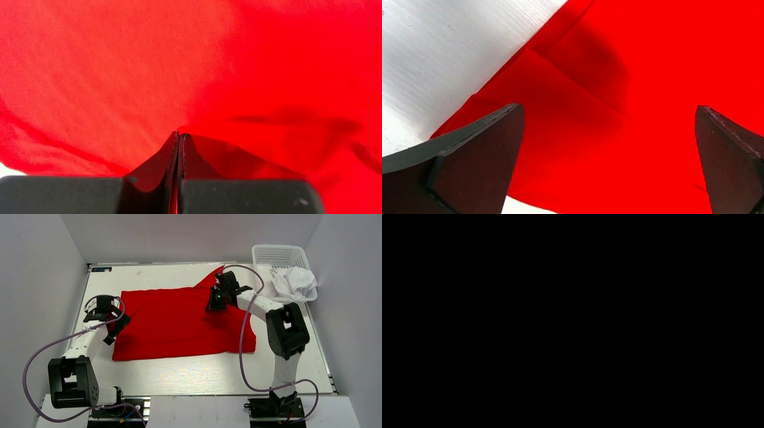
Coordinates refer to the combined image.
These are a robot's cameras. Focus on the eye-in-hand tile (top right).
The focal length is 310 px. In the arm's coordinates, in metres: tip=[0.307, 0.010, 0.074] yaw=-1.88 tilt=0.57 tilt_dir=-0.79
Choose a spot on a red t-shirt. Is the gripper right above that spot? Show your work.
Red t-shirt: pixel (750, 27)
Where the gripper would land: (584, 68)
Error right in the picture ≈ 0.123 m
Error up in the picture ≈ 0.020 m
Picture right, in the arm's axes = (cos(yaw), sin(yaw)) = (cos(-1.88), sin(-1.88)) = (-0.304, -0.953)
Picture up, in the arm's axes = (-sin(yaw), cos(yaw)) = (0.953, -0.304)
Move = error right × picture right + error up × picture up = 0.123 × (-0.304, -0.953) + 0.020 × (0.953, -0.304) = (-0.018, -0.123) m
New position = tip + move = (0.307, 0.010) + (-0.018, -0.123) = (0.289, -0.113) m
Length of the move = √((-0.018)² + (-0.123)²) = 0.124 m
Lined up (within 0.02 m)? 0.124 ≥ 0.02, so no
